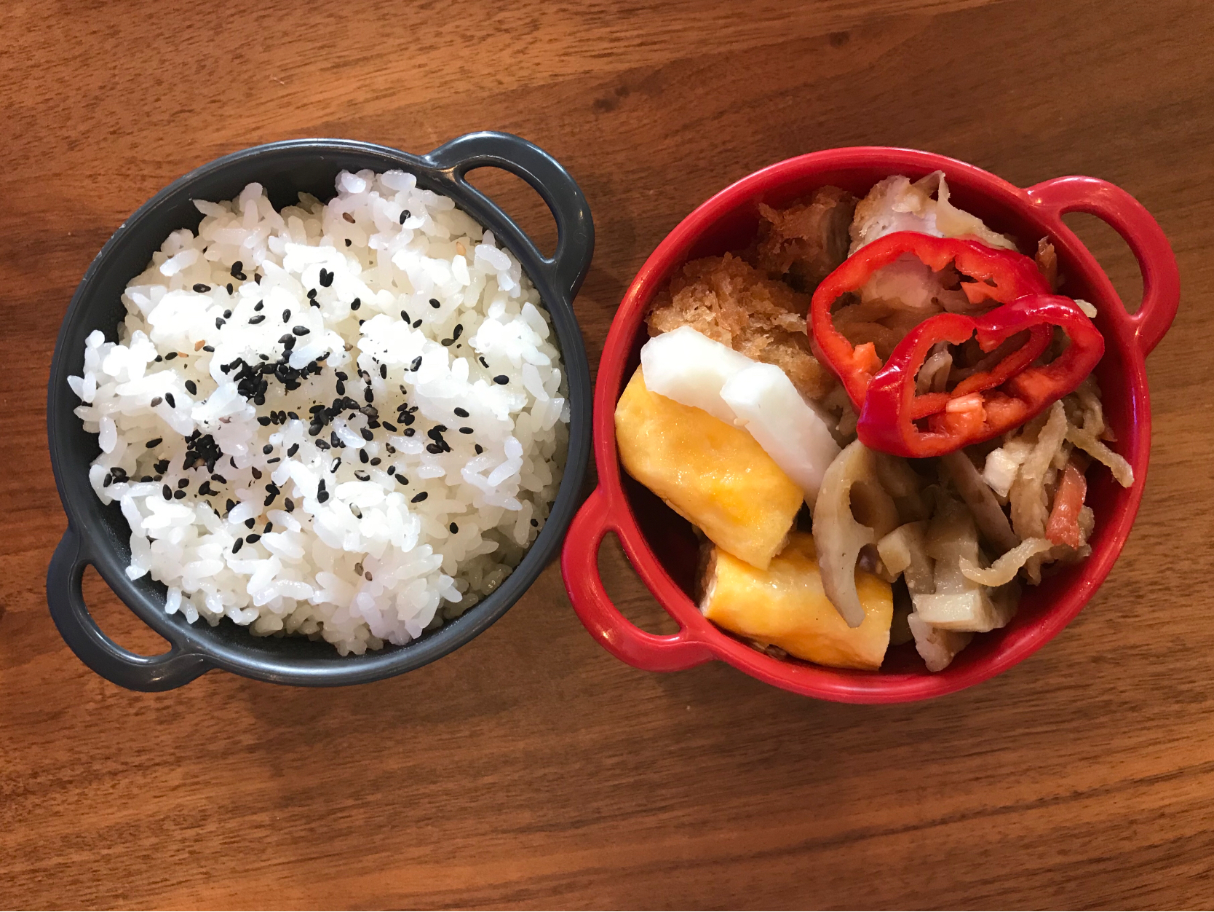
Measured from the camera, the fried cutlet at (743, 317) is 24.8 centimeters away.
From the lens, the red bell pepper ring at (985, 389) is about 23.4 centimeters away.
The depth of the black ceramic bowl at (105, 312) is 26.8 centimeters.
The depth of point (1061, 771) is 29.3 centimeters.
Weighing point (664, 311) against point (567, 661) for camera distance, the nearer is point (664, 311).
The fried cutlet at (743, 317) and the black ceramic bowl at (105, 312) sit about 14.9 centimeters from each other.
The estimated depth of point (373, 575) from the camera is 26.4 centimeters.
